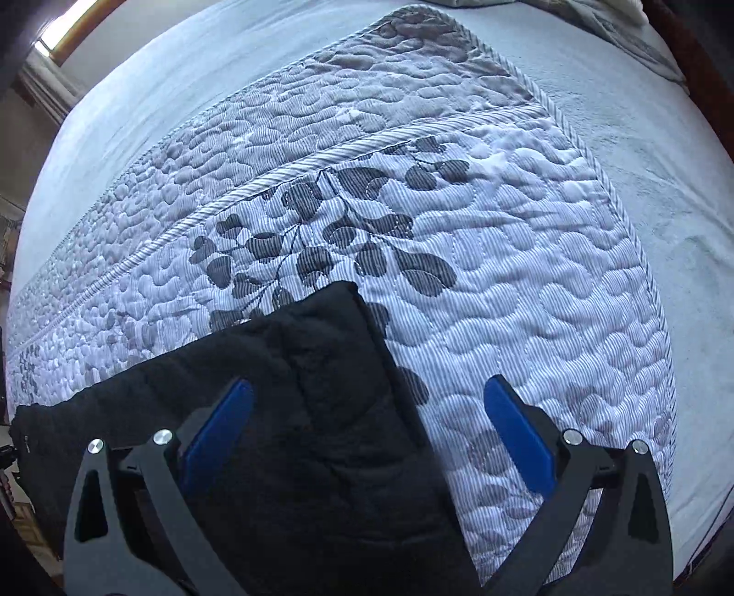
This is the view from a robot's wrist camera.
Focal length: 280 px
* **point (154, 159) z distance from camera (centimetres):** 23.1
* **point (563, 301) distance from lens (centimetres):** 12.9
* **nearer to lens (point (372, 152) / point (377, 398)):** point (377, 398)
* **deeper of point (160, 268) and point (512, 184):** point (160, 268)
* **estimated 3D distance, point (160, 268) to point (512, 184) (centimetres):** 27.0
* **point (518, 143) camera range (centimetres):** 15.4
